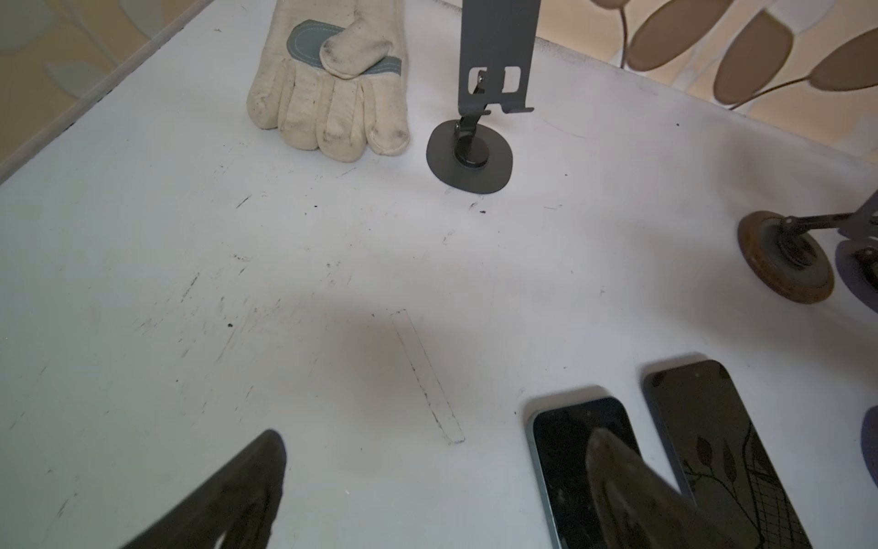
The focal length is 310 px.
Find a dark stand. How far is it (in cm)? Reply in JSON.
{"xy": [784, 256], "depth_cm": 29.0}
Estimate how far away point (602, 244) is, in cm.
27.2
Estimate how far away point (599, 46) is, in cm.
40.5
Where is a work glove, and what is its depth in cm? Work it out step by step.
Position in the image: (327, 90)
Endpoints: (254, 80), (404, 80)
Size in pixels = 404 - 254 = 150 px
Actual size ≈ 13.1 cm
Distance = focal length * actual size / size in pixels = 310 * 13.1 / 150 = 27.1 cm
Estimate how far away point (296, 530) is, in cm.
16.3
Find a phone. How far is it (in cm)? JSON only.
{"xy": [559, 429], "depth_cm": 19.9}
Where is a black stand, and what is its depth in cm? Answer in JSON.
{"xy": [468, 151], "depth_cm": 28.2}
